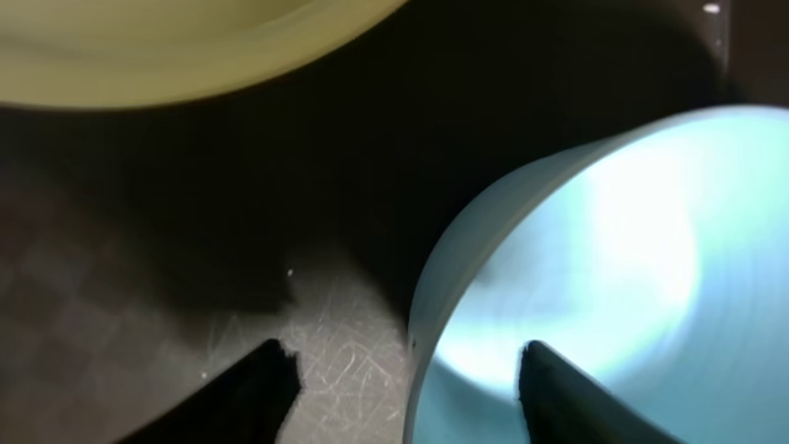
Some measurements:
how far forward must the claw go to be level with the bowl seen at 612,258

3.1 centimeters

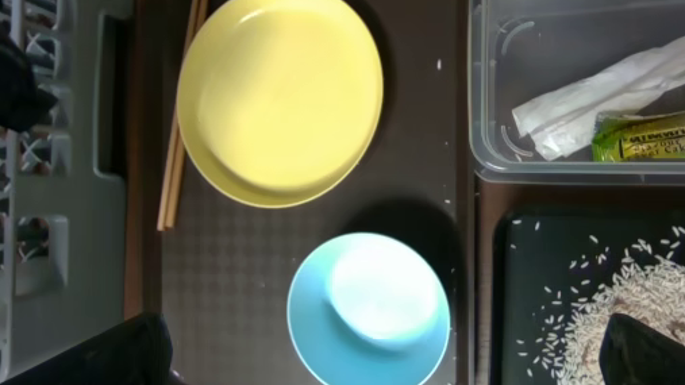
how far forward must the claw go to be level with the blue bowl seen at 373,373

17.3 centimeters

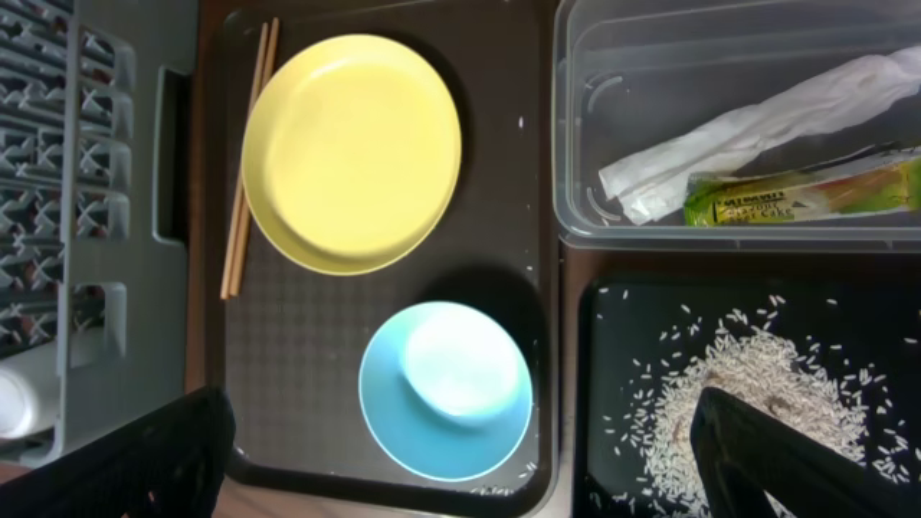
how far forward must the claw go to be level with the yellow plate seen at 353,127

31.4 centimeters

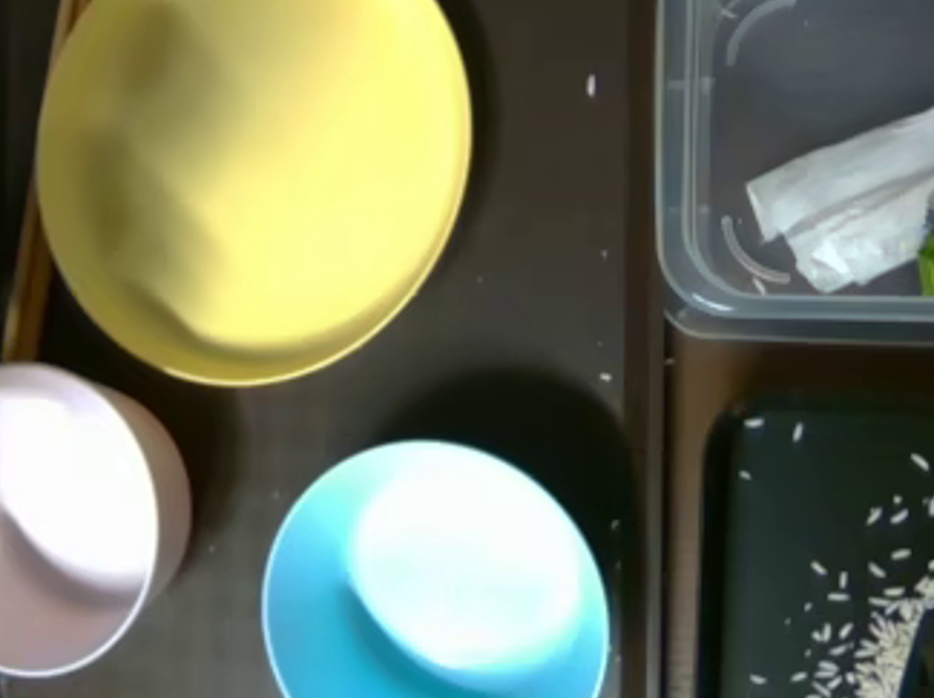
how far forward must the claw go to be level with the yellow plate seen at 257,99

31.5 centimeters

